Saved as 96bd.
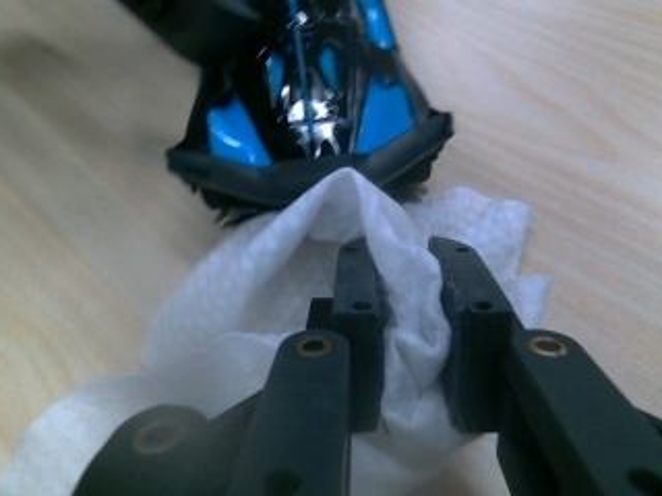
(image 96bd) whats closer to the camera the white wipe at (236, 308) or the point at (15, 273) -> the white wipe at (236, 308)
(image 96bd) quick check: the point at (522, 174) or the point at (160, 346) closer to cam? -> the point at (160, 346)
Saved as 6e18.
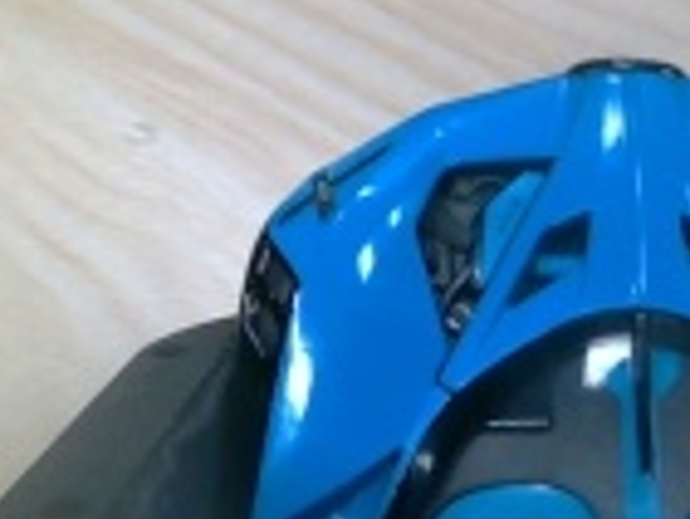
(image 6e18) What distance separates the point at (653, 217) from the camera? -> approx. 7.3cm
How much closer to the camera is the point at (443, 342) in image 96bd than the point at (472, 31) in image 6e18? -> 6.8cm
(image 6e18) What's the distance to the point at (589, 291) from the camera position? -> approx. 7.3cm
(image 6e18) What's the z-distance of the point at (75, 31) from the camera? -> approx. 15.9cm
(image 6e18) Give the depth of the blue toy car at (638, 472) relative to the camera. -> approx. 6.9cm
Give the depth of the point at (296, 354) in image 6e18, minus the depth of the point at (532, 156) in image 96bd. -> -6.3cm
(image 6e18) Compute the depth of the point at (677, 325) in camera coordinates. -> approx. 7.0cm
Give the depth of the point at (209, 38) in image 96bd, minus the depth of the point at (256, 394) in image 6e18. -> 3.2cm
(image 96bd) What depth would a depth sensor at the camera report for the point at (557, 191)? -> approx. 13.2cm
